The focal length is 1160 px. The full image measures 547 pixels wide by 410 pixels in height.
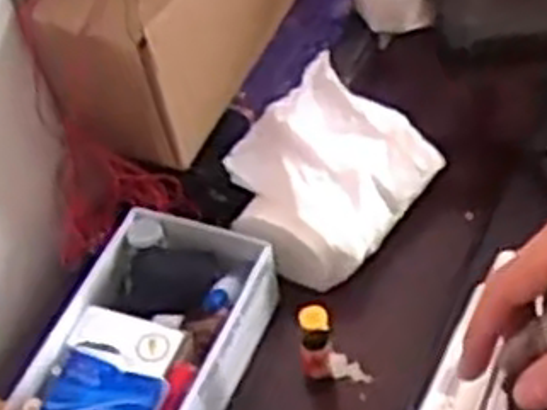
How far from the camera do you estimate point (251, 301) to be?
2.312ft

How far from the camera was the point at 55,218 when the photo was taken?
764mm

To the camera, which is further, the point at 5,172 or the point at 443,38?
the point at 443,38

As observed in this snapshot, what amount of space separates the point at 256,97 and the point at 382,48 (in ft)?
0.483

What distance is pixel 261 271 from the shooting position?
0.716 metres

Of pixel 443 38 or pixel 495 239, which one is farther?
pixel 443 38

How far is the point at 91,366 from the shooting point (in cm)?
65.8

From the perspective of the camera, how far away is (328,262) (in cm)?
74.4

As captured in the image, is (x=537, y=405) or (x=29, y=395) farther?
(x=29, y=395)

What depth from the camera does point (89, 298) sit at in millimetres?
725

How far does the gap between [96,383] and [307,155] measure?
196 millimetres

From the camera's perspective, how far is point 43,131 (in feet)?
2.431

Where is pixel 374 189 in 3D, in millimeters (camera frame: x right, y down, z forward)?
(66, -10, 759)

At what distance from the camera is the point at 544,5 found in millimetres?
895

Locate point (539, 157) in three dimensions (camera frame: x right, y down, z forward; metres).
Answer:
(0.179, -0.032, 0.769)

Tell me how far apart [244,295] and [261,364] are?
0.188ft

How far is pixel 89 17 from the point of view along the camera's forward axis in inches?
26.63

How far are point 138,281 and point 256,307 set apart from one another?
0.073m

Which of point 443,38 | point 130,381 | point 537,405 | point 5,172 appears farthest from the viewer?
point 443,38

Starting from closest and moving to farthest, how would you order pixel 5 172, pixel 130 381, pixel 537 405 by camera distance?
pixel 537 405 < pixel 130 381 < pixel 5 172

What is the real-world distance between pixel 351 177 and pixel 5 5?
233mm

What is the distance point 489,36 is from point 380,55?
0.281ft

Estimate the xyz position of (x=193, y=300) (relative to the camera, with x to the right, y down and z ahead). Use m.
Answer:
(-0.047, 0.058, 0.730)
